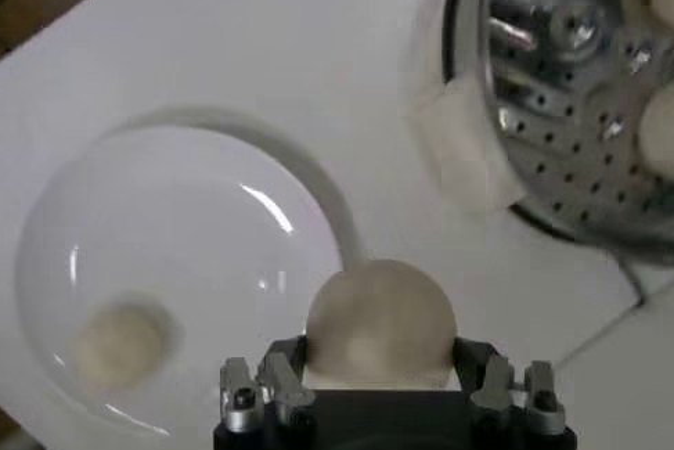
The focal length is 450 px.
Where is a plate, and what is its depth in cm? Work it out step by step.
Pixel: (176, 220)
Endpoints: (55, 384), (269, 156)
Apparent size = sqrt((269 - 55)^2 + (384 - 156)^2) = 313 px
Physical size: about 32.8 cm
Distance from the camera = focal length * physical size / apparent size = 450 * 32.8 / 313 = 47.2 cm
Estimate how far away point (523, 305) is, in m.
0.532
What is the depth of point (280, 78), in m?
0.446
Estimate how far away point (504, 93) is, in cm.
33.1
